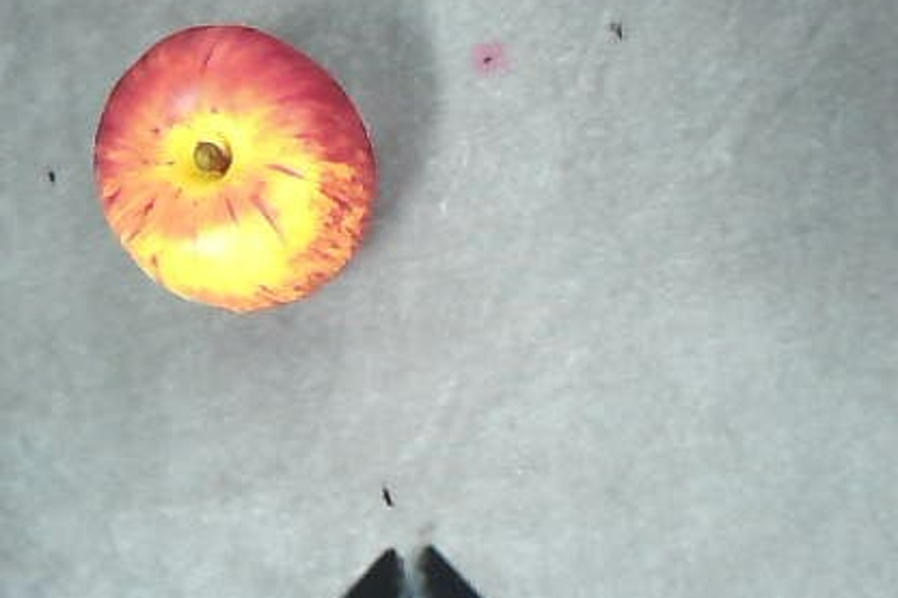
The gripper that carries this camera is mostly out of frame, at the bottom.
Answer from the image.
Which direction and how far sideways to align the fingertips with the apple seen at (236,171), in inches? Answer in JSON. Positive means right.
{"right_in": -1.8}
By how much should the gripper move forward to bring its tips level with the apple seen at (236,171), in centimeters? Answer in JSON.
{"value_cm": 13.9}
